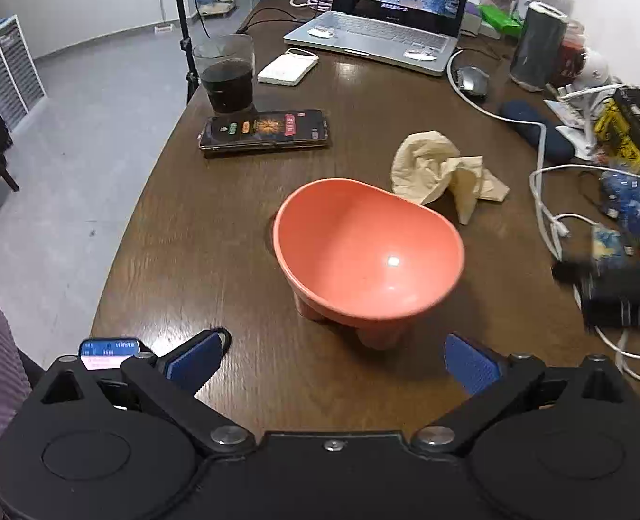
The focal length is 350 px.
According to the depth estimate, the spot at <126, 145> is 1576 mm from the camera.
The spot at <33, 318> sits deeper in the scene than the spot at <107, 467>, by 1007 mm.
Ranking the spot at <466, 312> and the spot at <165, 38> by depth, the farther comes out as the spot at <165, 38>.
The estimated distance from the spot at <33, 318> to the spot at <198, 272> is 1285 mm.
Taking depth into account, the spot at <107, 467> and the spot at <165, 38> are 3318 mm apart.
